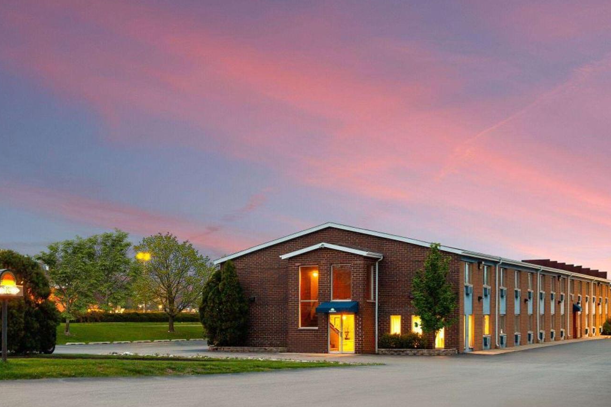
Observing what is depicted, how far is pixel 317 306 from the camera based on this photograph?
44.2 m

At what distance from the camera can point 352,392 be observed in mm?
18873

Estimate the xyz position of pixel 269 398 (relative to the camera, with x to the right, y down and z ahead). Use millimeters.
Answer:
(-774, 4111, 16782)

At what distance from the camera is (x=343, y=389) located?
19476mm

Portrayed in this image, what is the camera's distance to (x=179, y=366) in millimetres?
24653

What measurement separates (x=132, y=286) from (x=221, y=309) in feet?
105

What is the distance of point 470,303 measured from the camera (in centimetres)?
4666

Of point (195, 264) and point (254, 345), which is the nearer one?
point (254, 345)

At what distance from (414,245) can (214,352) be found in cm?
1263

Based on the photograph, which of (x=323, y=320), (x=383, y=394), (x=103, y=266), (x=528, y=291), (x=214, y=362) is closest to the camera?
(x=383, y=394)

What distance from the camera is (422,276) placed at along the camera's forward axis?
43.3 meters

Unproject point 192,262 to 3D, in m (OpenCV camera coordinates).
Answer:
(-11.08, 5.76, 77.37)

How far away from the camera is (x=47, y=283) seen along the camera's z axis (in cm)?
3439

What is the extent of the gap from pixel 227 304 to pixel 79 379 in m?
26.7

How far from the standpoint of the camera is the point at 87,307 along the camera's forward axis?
70.6m

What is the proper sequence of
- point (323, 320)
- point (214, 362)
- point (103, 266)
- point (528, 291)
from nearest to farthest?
1. point (214, 362)
2. point (323, 320)
3. point (528, 291)
4. point (103, 266)

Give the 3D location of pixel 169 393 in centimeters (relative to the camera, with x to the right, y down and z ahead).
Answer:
(-297, 415, 1731)

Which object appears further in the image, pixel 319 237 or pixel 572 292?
pixel 572 292

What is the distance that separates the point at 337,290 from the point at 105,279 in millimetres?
36602

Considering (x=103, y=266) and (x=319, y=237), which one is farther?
(x=103, y=266)

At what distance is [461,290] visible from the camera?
44.7m

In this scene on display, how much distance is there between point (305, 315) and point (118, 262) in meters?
34.7

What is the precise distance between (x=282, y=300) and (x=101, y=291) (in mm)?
31514
